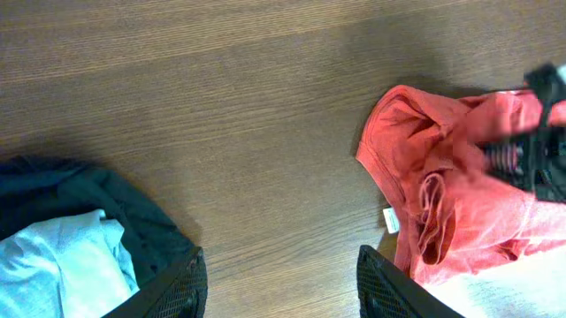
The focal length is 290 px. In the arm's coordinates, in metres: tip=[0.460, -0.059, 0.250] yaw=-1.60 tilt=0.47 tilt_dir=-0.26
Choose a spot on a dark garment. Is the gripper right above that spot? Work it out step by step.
Dark garment: pixel (51, 188)
Where the gripper would land: (258, 186)
Error right in the image ≈ -0.200 m
Error up in the image ≈ 0.003 m
Image right, in the arm's axes = (cos(yaw), sin(yaw)) = (cos(-1.60), sin(-1.60)) = (-0.029, -1.000)
Image up, in the arm's axes = (-sin(yaw), cos(yaw)) = (1.000, -0.029)
Move = error right × image right + error up × image up = -0.200 × (-0.029, -1.000) + 0.003 × (1.000, -0.029) = (0.009, 0.200) m
Goal = tip + move = (0.460, -0.059) + (0.009, 0.200) = (0.469, 0.141) m
Distance to move = √(0.009² + 0.200²) = 0.200 m
Lined up (within 0.02 m)? 0.200 ≥ 0.02, so no
